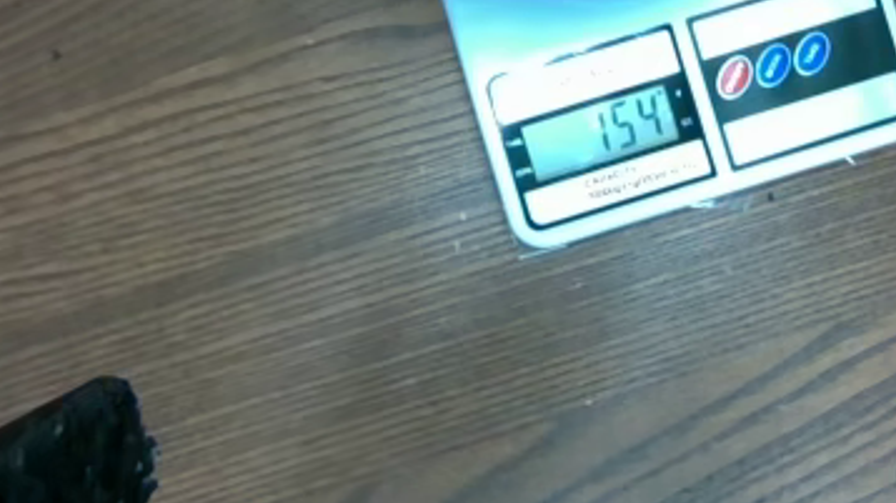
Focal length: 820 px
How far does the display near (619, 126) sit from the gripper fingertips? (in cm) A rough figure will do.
19 cm
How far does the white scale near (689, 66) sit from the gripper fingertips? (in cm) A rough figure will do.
21 cm
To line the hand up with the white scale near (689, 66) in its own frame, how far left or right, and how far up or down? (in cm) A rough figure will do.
right: 5 cm, down: 3 cm
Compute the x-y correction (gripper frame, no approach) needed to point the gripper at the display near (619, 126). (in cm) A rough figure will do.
right: 3 cm, down: 5 cm
